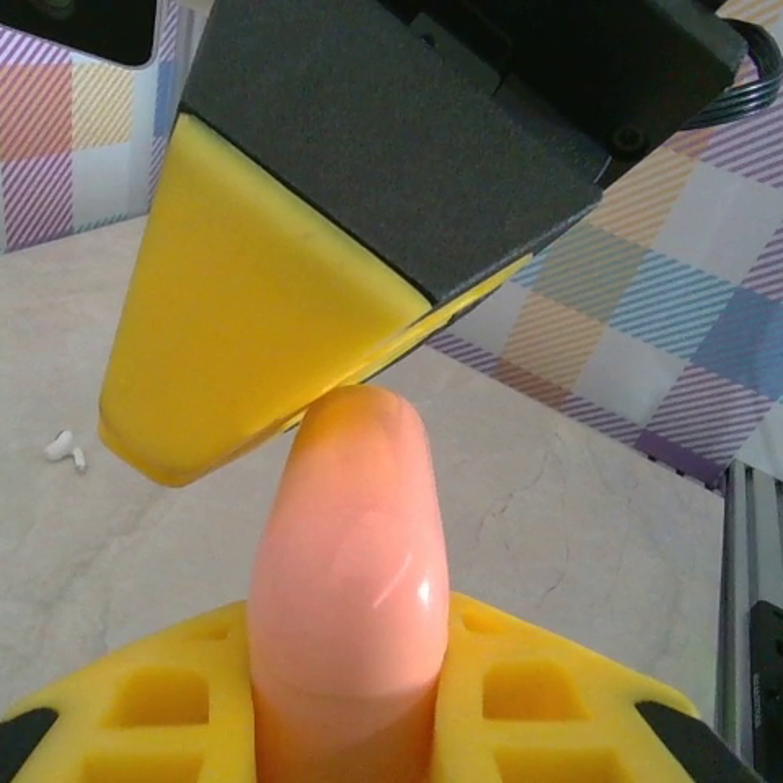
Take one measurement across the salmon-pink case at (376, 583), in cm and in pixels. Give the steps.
Actual size ≈ 2.0 cm
Edges: (252, 583), (449, 583)
Size in pixels = 449 − 252 = 197 px
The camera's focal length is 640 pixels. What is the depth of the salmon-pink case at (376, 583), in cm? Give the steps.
Depth = focal length × actual size ÷ size in pixels = 640 × 2.0 ÷ 197 = 6.5 cm
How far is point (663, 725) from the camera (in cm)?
5.7
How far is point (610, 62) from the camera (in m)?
0.088
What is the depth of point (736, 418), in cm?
65.0
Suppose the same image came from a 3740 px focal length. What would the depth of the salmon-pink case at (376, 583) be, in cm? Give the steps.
Depth = focal length × actual size ÷ size in pixels = 3740 × 2.0 ÷ 197 = 38.0 cm
